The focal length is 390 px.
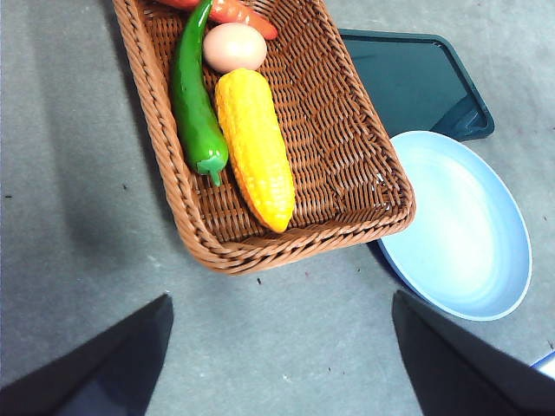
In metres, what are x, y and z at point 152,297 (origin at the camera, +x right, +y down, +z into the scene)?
(-0.094, 0.064, 0.282)

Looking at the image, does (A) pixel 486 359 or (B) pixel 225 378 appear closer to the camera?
(A) pixel 486 359

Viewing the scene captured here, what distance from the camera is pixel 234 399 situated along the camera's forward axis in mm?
276

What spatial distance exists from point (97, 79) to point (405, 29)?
1.376ft

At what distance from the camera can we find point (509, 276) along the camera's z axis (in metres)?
0.423

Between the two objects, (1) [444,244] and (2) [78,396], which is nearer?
(2) [78,396]

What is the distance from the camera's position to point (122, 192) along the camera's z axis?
30.5 centimetres

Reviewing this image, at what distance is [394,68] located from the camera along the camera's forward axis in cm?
50.3

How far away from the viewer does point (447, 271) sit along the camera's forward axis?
1.298 ft

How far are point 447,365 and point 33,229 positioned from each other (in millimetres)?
277

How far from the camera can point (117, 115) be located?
33.0 centimetres

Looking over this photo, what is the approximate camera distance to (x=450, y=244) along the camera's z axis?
413 mm

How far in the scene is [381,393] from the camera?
1.049ft

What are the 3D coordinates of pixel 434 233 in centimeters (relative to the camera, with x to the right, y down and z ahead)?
(15.7, 2.6, 41.1)

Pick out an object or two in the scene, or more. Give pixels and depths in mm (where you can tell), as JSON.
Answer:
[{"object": "green pepper", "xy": [193, 103], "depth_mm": 309}, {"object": "basket", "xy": [355, 165], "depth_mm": 357}, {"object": "carrot", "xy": [227, 11]}, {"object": "corn", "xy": [255, 148], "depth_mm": 298}]

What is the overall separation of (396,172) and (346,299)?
11.8cm

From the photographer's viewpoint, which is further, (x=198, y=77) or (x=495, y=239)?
(x=495, y=239)

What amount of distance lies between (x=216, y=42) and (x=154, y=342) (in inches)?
11.79
